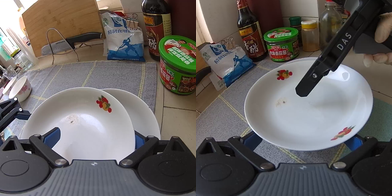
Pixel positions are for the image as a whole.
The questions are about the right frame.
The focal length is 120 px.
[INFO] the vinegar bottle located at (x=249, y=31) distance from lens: 12.3in
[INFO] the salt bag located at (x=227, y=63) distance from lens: 12.3in
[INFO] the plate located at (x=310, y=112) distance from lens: 6.5in
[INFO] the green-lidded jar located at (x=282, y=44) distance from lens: 12.5in
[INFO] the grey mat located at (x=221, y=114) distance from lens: 10.1in
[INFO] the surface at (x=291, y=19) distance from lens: 13.7in
